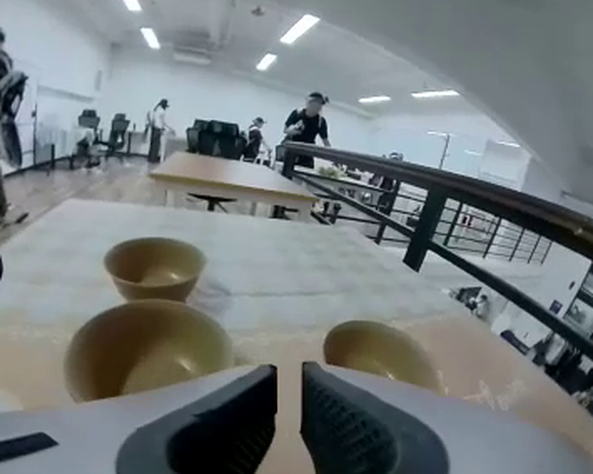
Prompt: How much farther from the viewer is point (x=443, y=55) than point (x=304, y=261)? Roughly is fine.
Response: 156 cm behind.

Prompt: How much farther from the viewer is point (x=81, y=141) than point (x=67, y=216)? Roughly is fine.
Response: 307 cm behind.

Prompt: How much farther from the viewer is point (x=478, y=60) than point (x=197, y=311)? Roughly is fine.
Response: 186 cm behind.

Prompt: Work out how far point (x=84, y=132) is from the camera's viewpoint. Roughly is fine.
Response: Approximately 356 cm.

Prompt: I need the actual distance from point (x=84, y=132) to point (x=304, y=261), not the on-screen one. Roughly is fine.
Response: 532 cm

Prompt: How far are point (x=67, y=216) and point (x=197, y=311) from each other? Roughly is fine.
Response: Just about 43 cm.

